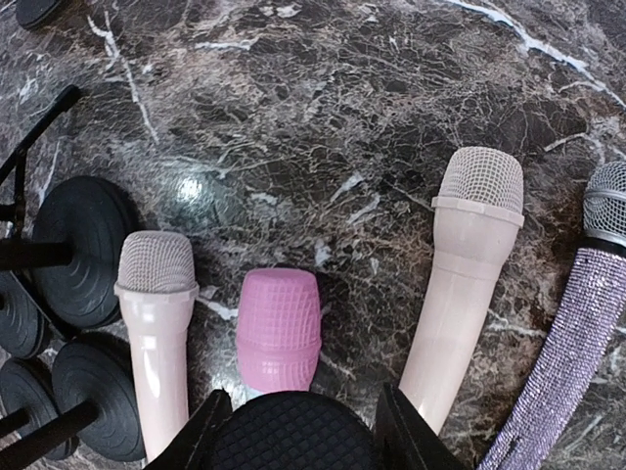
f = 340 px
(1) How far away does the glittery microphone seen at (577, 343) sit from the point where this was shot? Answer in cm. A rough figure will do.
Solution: 14
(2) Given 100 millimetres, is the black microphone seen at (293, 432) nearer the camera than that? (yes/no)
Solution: Yes
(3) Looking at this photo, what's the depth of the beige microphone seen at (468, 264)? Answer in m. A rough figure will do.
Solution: 0.14
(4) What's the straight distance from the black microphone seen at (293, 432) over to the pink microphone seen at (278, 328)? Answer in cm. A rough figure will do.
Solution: 8
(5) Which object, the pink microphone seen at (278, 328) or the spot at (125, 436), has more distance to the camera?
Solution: spot at (125, 436)
